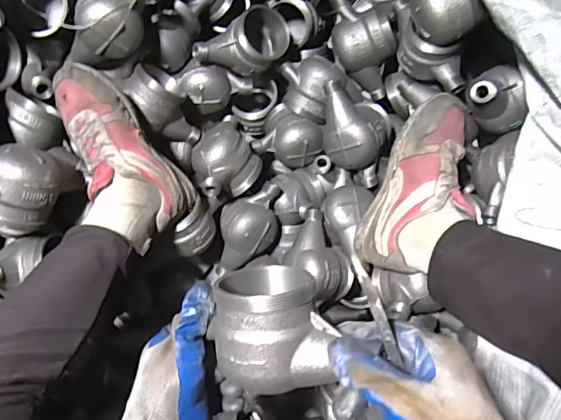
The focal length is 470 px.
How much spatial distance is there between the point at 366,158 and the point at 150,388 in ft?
1.464

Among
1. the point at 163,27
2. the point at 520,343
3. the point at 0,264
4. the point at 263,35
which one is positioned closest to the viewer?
the point at 520,343

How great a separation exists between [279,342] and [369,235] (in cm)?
31.3

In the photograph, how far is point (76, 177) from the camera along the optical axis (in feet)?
1.875

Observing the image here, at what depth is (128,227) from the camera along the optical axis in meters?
0.502

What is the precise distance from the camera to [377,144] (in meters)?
0.658

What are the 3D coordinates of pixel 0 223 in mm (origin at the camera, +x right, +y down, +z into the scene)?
(-311, 15, 498)

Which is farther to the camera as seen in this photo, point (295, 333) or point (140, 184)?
point (140, 184)

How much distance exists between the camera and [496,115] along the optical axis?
1.971 feet

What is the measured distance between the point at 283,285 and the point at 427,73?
41.9 centimetres

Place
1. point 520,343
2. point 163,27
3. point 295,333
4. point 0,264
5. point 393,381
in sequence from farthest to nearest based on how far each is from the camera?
point 163,27
point 0,264
point 520,343
point 295,333
point 393,381

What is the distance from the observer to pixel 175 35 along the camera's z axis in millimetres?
638

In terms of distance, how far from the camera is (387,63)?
0.712 m

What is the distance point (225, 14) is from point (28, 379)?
22.89 inches

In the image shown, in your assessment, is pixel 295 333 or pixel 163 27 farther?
pixel 163 27

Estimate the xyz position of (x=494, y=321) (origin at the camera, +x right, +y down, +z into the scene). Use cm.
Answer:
(21.2, 11.1, 47.9)

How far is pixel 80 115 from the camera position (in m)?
0.539

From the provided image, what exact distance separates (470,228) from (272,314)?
0.326m

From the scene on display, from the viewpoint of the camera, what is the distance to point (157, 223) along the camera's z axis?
1.837 ft

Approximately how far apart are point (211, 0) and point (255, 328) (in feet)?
1.755

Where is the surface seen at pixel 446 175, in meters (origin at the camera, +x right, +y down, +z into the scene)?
(0.197, -0.041, 0.576)

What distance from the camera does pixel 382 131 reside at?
670 millimetres
